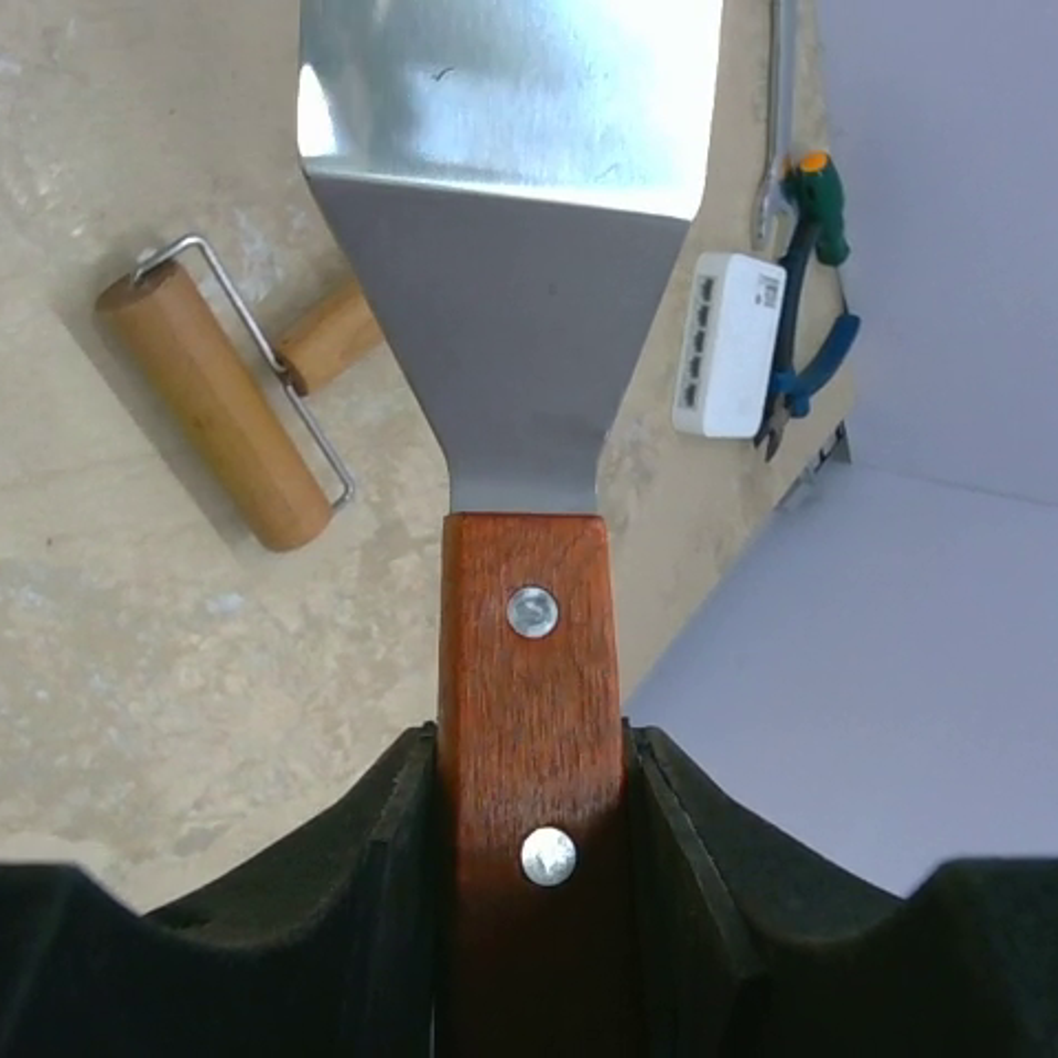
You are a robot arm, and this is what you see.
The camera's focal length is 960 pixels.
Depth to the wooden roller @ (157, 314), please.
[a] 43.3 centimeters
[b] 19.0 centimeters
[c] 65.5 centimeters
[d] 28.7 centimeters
d

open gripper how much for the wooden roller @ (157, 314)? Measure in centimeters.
2.8 centimeters

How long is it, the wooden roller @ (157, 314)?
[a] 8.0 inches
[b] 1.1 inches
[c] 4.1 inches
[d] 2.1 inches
c

